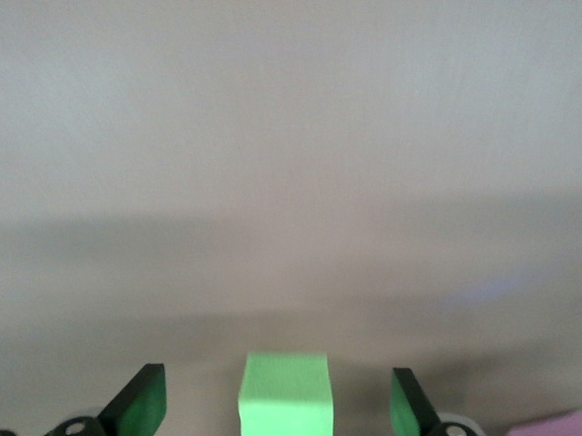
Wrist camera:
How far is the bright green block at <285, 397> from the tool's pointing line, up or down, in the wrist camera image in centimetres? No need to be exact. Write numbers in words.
down by four centimetres
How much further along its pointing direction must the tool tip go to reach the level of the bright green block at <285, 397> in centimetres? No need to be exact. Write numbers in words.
six centimetres
